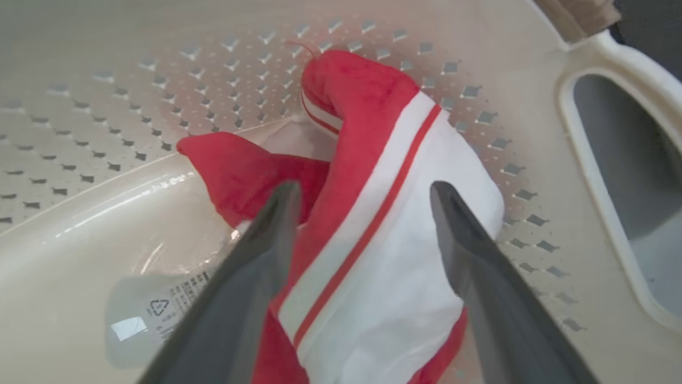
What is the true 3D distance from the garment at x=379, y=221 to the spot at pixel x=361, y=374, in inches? 2.5 in
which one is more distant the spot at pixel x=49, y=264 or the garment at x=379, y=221 The spot at pixel x=49, y=264
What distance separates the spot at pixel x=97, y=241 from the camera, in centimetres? 20.1 cm
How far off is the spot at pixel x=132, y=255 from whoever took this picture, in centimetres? 20.6 cm
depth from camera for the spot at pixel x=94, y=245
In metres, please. 0.201 m
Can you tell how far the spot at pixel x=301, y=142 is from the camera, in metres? 0.191 m
